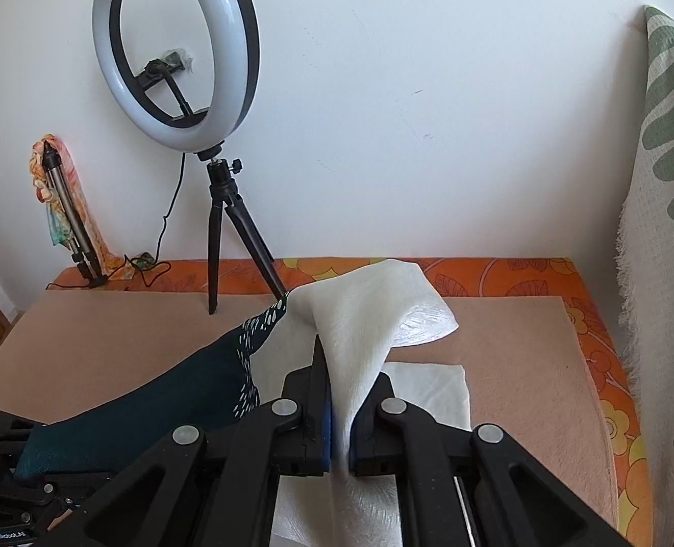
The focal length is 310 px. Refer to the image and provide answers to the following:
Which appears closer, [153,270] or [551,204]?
[551,204]

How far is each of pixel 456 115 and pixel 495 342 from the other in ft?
0.870

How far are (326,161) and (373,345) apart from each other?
33.2 cm

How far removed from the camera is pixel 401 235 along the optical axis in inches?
17.28

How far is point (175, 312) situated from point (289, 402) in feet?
1.354

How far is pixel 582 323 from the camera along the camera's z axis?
0.304m

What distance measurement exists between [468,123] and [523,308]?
237 millimetres

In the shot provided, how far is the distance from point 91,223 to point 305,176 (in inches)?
18.52

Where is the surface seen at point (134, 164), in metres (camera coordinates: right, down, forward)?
(-0.335, -0.180, 0.418)

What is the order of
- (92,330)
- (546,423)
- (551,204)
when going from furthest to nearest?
(92,330), (551,204), (546,423)

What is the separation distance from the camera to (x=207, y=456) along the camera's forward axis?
0.063m

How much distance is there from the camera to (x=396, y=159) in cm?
36.8

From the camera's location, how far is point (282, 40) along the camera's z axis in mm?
283

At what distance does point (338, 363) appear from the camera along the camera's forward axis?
0.097 m

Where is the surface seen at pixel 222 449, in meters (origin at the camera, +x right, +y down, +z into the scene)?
(-0.029, 0.045, 0.066)

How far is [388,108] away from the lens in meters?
0.327

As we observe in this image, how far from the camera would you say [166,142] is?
0.969 feet

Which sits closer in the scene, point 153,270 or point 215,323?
point 215,323

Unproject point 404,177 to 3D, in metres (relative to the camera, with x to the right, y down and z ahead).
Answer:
(0.086, -0.122, 0.382)

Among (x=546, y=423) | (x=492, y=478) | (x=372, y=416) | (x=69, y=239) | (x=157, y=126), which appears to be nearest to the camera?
(x=492, y=478)

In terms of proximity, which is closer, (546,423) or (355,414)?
(355,414)

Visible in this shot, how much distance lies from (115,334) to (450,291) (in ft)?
1.653

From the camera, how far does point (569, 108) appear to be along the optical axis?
0.881ft
